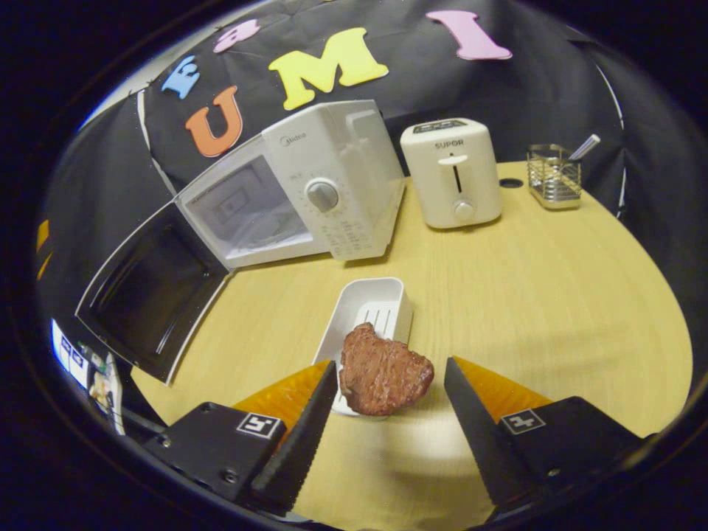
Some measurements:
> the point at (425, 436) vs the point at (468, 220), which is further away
The point at (468, 220) is the farther one.
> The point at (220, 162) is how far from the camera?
Roughly 298 mm.
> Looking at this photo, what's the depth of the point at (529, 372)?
I'd estimate 133 mm.
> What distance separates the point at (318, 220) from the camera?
The depth is 309 mm.
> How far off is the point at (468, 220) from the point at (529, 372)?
Best guess: 245 mm.
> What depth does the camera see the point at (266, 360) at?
About 275 mm from the camera.
